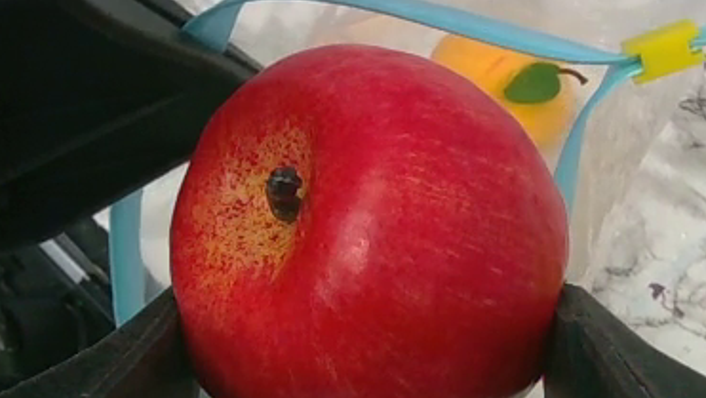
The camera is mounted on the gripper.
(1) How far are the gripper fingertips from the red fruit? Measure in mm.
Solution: 41 mm from the fingertips.
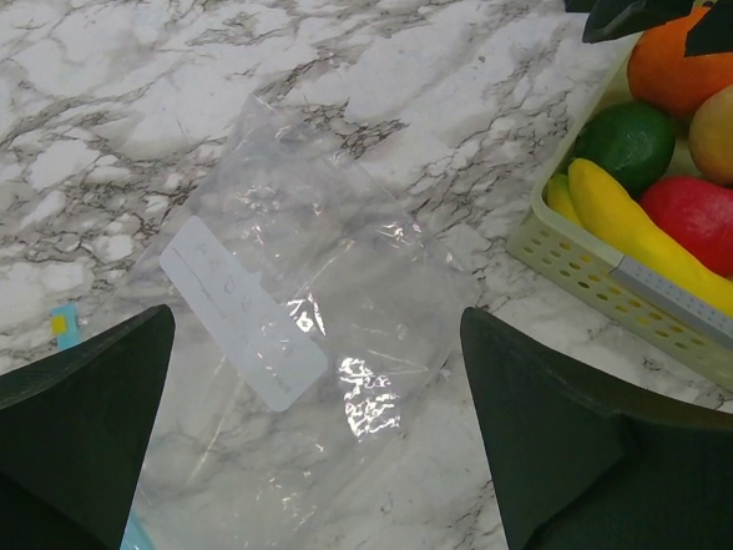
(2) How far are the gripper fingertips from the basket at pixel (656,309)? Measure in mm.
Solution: 263 mm from the fingertips.
